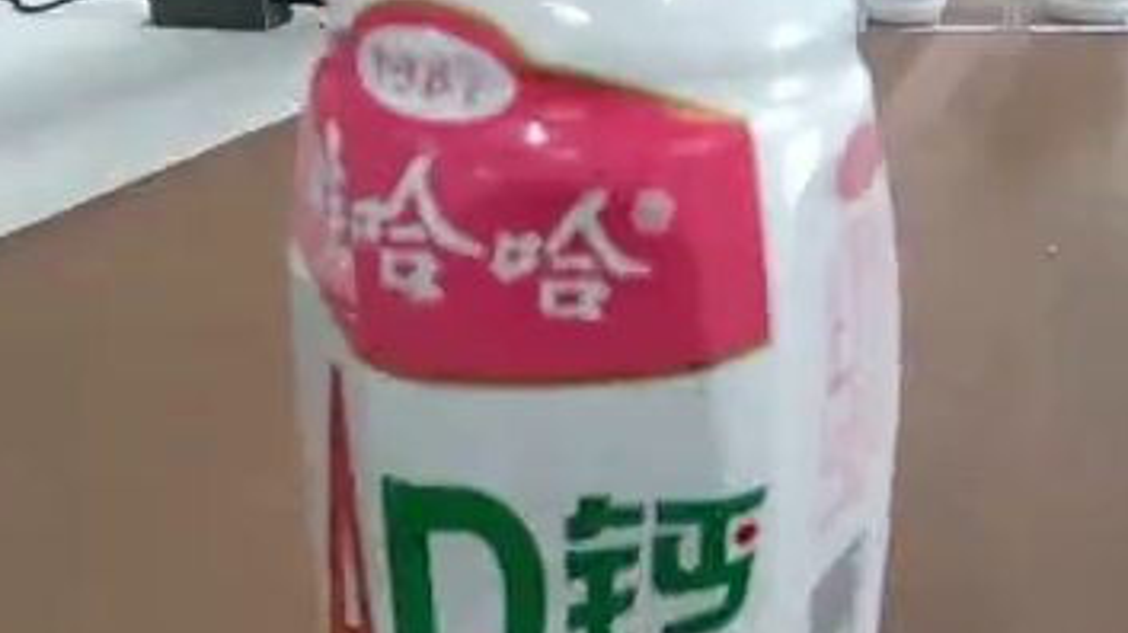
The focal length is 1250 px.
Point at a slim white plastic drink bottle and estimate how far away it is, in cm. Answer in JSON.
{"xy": [595, 260], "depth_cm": 9.8}
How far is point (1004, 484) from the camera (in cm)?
33.8
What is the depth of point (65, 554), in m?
0.301
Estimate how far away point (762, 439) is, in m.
0.107
